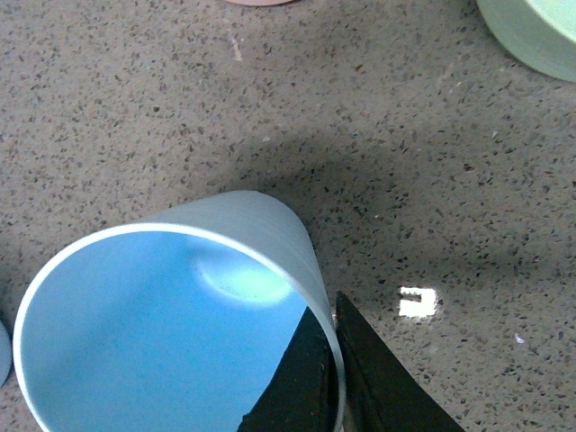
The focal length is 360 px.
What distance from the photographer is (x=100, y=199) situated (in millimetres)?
177

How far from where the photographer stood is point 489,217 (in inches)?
5.80

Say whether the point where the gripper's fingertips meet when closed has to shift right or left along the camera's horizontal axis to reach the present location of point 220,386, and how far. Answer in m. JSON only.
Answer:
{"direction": "left", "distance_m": 0.031}

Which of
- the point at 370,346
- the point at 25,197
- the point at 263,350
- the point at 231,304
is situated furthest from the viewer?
the point at 25,197

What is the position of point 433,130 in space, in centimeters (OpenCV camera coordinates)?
(6.0, -3.7, 14.9)

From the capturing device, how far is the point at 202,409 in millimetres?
112

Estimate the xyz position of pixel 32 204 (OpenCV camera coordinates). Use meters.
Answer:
(-0.132, -0.008, 0.184)

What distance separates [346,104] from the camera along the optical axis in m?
0.154

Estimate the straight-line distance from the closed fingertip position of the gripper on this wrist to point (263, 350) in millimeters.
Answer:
54

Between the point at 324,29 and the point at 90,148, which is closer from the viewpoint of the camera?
the point at 324,29

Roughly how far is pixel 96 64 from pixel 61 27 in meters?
0.027

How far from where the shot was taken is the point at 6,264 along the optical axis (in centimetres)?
18.9

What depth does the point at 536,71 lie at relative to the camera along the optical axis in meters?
0.141

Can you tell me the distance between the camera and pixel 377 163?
6.04 inches

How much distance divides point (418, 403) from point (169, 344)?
96 mm

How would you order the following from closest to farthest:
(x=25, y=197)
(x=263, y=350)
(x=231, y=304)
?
(x=263, y=350) < (x=231, y=304) < (x=25, y=197)

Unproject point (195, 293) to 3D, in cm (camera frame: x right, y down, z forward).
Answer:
(-4.1, 3.2, 15.8)

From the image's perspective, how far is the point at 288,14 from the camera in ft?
0.511

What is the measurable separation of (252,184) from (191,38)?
7.3cm

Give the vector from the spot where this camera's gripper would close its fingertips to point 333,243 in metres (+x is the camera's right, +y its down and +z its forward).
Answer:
(0.012, -0.012, 0.058)

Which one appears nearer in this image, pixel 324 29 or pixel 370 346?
pixel 370 346

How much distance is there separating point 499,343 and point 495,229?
0.048 m

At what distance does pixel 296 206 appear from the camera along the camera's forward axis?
160 mm

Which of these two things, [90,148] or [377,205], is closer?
[377,205]

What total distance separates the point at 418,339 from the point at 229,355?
81 mm

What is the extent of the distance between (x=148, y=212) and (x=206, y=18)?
0.308ft

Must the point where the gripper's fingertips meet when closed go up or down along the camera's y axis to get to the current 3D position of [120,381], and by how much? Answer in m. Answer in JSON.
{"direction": "down", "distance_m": 0.026}
